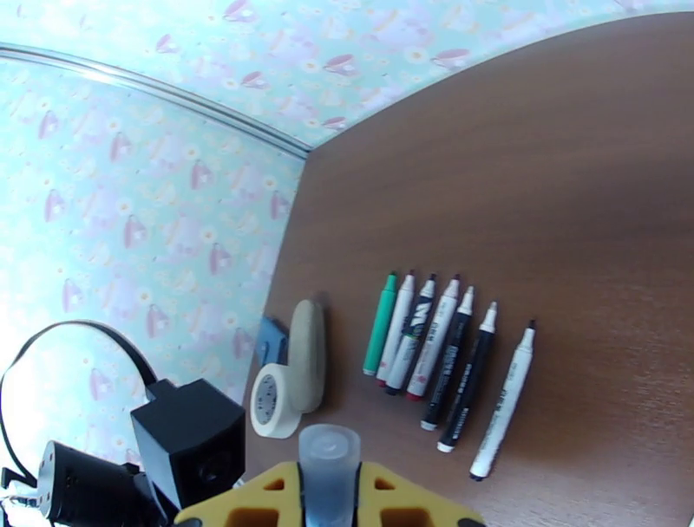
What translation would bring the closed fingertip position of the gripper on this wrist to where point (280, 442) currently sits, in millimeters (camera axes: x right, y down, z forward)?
(-94, 192, 455)

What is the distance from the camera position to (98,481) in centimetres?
15.8

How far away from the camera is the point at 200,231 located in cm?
72.1

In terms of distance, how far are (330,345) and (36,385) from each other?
0.615 meters

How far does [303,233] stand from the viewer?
2.243 ft

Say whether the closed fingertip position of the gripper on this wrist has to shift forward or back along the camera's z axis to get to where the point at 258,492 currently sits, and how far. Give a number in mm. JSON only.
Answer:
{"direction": "back", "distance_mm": 17}

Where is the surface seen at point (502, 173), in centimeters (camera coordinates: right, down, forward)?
(17.0, -12.1, 33.4)

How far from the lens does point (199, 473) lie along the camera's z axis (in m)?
0.125

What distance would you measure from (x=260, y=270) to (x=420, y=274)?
474mm

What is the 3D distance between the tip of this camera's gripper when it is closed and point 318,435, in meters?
0.015

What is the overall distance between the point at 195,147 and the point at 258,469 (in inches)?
25.95

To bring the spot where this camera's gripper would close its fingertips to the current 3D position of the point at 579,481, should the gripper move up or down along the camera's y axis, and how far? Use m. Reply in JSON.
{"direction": "down", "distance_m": 0.090}

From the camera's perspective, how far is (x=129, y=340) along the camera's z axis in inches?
25.34

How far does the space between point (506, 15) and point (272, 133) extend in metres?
0.579

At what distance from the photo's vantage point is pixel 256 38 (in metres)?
0.480

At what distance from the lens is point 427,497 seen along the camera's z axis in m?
0.068

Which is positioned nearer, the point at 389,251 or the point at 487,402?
the point at 487,402

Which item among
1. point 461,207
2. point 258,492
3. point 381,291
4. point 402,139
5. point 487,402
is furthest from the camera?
point 402,139

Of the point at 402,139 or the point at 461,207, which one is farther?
the point at 402,139

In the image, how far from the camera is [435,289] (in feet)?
1.234

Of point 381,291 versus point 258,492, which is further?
point 381,291

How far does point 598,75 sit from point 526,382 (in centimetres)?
31.6

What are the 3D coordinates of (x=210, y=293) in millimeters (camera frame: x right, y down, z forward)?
(-266, 4, 736)

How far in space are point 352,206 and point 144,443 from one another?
19.29 inches

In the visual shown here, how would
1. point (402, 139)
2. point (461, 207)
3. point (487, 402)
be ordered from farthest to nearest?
1. point (402, 139)
2. point (461, 207)
3. point (487, 402)

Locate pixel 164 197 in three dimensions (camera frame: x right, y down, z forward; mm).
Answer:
(-358, -194, 675)

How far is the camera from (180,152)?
685 mm
